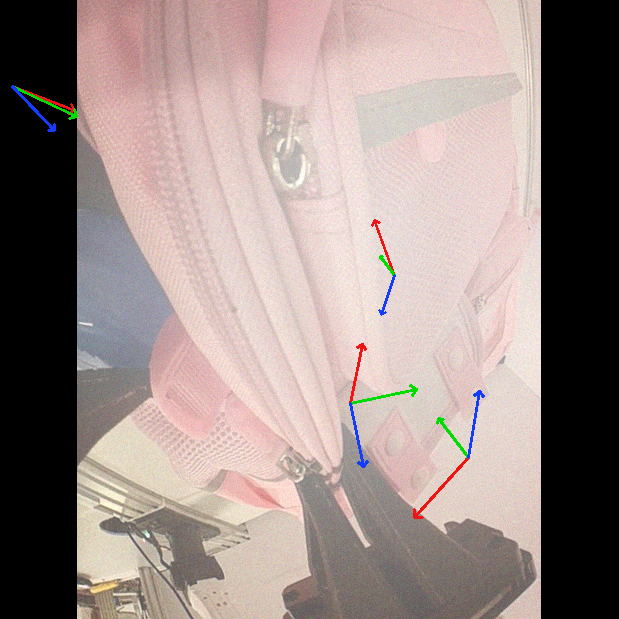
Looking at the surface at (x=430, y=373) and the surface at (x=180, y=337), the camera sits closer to the surface at (x=180, y=337).
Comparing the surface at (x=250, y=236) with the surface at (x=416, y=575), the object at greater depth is the surface at (x=416, y=575).
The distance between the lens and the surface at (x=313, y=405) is 0.080 m.
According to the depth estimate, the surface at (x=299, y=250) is 0.067 m from the camera.
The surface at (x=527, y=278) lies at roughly 0.537 m from the camera.
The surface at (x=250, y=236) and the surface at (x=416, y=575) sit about 0.113 m from each other.
